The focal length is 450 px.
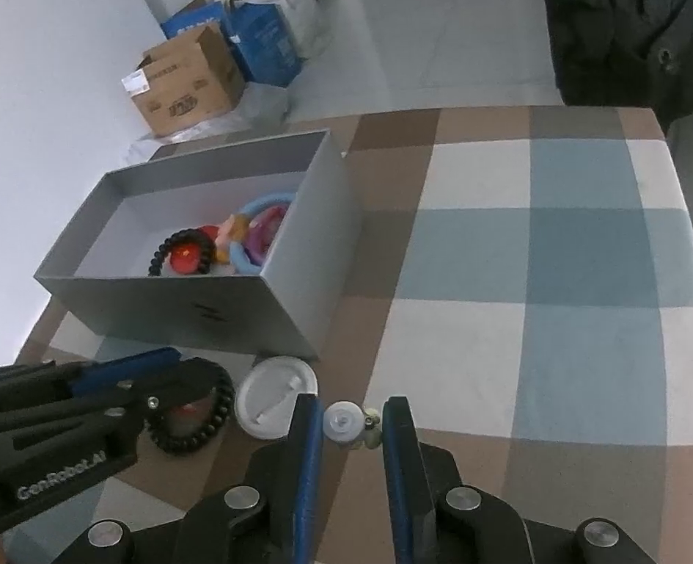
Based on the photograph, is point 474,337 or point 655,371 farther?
point 474,337

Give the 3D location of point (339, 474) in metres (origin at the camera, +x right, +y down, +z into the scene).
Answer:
(-0.003, 0.078, 0.172)

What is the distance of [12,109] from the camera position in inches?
32.22

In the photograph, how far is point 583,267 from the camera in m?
0.193

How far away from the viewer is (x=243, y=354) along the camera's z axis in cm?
22.8

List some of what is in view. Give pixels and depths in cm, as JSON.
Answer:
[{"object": "small white charm", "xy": [346, 423], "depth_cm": 11.8}]

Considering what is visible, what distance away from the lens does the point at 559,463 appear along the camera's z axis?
14.5cm

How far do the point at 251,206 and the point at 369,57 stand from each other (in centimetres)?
133.2

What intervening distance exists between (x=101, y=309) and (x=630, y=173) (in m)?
0.315

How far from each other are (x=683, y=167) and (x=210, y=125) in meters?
1.065

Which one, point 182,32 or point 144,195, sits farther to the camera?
point 182,32

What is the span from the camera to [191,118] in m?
1.125

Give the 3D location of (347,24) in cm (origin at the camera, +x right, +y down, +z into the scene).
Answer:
(-0.1, -105.9, 165.0)

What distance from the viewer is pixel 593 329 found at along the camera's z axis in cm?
17.2

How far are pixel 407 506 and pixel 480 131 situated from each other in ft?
0.855

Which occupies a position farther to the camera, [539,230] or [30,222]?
[30,222]

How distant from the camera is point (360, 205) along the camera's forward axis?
27.1 cm

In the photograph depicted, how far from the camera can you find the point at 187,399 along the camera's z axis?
0.179 metres
